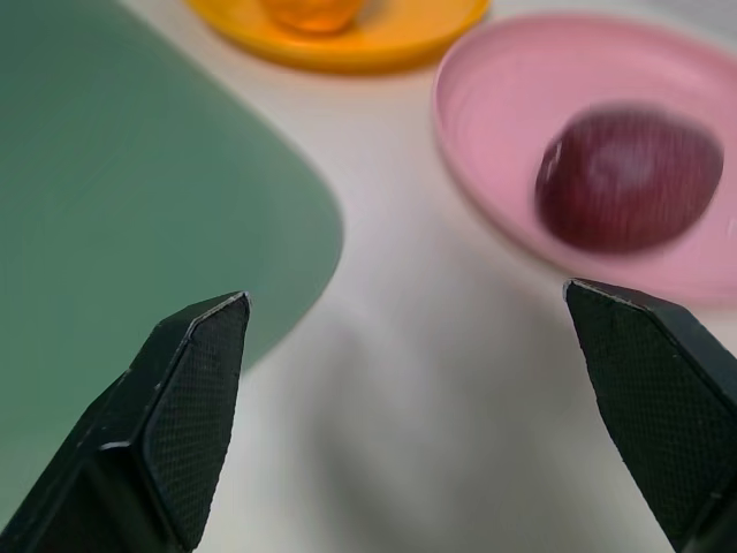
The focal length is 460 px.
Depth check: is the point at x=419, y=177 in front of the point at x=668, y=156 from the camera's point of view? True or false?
False.
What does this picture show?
Two dark gripper fingers reach over a pale surface with a green rounded-edged area on the left, a pink plate holding a dark red-purple object on the right, and part of a yellow-orange dish with an orange object at the top.
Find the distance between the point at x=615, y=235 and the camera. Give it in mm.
Around 168mm.
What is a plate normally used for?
Serving or holding food
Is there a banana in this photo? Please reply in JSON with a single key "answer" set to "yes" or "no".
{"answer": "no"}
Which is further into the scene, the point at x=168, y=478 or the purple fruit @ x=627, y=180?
The purple fruit @ x=627, y=180.
